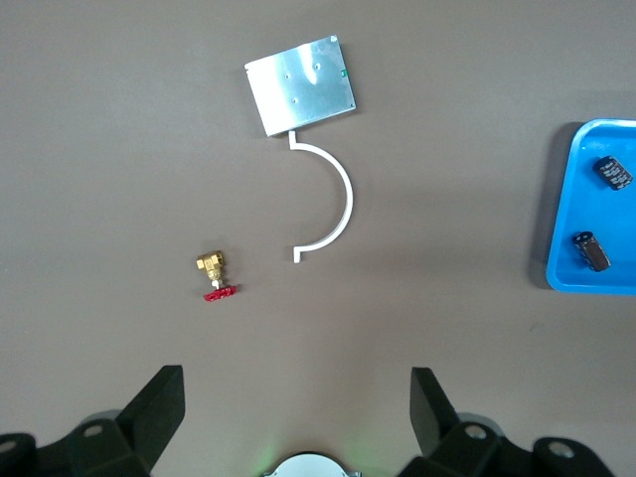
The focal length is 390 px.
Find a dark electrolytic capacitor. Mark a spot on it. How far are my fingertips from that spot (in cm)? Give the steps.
Where the fingertips would meet: at (296, 388), depth ≈ 16.4 cm
Dark electrolytic capacitor: at (590, 250), depth ≈ 59.2 cm
Ahead = object depth − fingertip depth = 59.2 − 16.4 = 42.8 cm
Right of the fingertips ≈ 42.8 cm
Down from the fingertips ≈ -5.0 cm
Total distance = √(ahead² + right² + down²) = √(42.8² + 42.8² + (-5.0)²) = 60.7 cm
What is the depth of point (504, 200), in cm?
60.1
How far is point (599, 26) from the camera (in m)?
0.541
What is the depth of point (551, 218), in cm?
60.8
